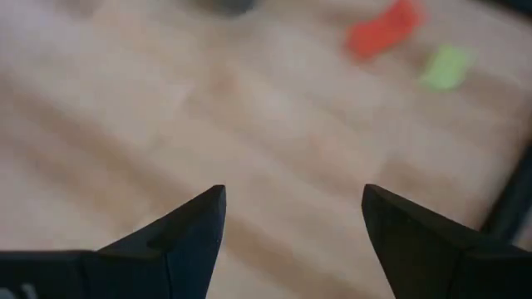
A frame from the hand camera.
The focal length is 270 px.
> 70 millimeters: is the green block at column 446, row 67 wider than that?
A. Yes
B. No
B
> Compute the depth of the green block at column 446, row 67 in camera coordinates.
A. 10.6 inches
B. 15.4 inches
A
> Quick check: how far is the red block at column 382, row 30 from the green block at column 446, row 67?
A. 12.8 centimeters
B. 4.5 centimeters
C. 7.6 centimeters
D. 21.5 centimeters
C
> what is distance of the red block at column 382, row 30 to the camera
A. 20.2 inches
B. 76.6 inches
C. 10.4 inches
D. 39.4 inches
C
